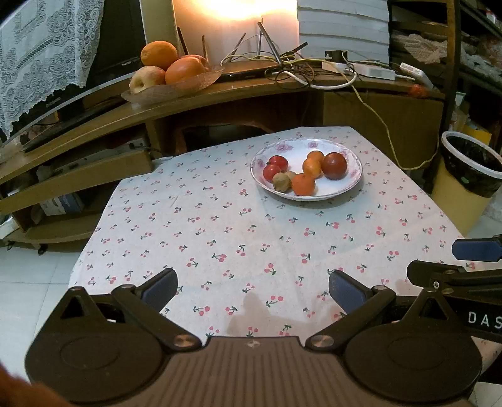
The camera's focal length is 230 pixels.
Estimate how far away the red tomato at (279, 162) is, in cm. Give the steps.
Physical span ~ 3.2 cm
Edge pixels: (270, 157), (287, 167)
Span in pixels = sqrt((287 - 270)**2 + (167 - 157)**2) = 20 px
Distance = focal length * physical span / span in pixels = 230 * 3.2 / 20 = 36.8 cm
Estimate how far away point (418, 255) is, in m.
0.24
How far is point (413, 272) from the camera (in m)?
0.14
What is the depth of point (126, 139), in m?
0.47
